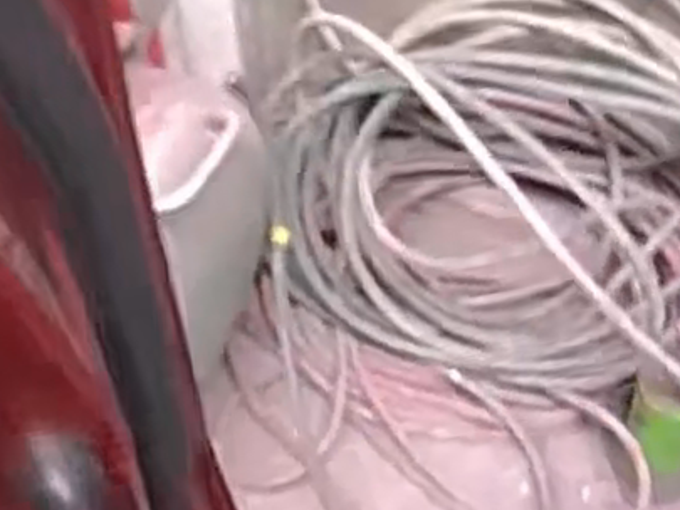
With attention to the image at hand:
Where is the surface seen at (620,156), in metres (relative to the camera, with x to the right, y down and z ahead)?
(0.283, -0.099, 1.145)

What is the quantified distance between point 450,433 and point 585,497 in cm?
15.7

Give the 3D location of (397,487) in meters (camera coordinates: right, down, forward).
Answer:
(0.062, 0.242, 1.228)

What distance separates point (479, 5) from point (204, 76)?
34.8 cm

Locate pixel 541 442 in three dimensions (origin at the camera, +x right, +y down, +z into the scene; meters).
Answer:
(0.217, 0.202, 1.238)

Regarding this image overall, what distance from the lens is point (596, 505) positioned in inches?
47.03

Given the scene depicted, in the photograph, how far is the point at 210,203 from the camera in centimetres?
120.3

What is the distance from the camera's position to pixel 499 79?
1.103m

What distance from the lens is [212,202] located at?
120.2cm

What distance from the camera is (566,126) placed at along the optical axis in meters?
1.135

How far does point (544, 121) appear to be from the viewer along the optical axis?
1128 millimetres

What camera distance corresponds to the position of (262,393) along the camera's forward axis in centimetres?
129.9

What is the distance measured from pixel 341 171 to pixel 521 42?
269 millimetres

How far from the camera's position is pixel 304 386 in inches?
49.93

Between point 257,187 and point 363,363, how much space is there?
0.224m

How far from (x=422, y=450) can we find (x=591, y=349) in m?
0.211

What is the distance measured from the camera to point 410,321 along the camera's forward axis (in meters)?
1.280

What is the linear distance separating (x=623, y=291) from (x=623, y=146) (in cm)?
17.5
